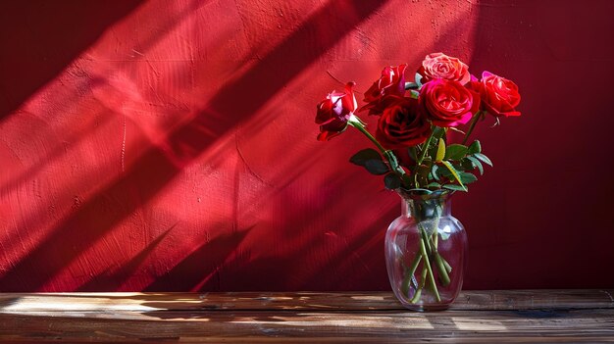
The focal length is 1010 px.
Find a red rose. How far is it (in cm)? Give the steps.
Position in the image: (335, 113)
Endpoints: (319, 140), (353, 82)
Size in the image = sqrt((353 - 319)^2 + (140 - 82)^2) = 67 px
Physical size ≈ 11.4 cm
Depth = focal length * physical size / size in the image = 1010 * 11.4 / 67 = 171.9 cm
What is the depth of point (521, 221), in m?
1.957
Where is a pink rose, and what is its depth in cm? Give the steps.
Position in the image: (447, 102)
Endpoints: (420, 92), (476, 111)
Size in the image = sqrt((476 - 420)^2 + (111 - 92)^2) = 59 px
Physical size ≈ 9.6 cm
Depth = focal length * physical size / size in the image = 1010 * 9.6 / 59 = 164.3 cm
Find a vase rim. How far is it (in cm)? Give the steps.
Position in the image: (423, 194)
Endpoints: (396, 192), (453, 193)
Size in the image = sqrt((453 - 396)^2 + (193 - 192)^2) = 57 px
Physical size ≈ 9.9 cm
Depth = focal length * physical size / size in the image = 1010 * 9.9 / 57 = 175.4 cm
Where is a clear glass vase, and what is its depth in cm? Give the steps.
Position in the image: (426, 252)
Endpoints: (426, 194), (426, 310)
Size in the image = 310 - 194 = 116 px
Physical size ≈ 20.5 cm
Depth = focal length * physical size / size in the image = 1010 * 20.5 / 116 = 178.5 cm
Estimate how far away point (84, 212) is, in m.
1.981
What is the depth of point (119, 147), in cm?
196.3
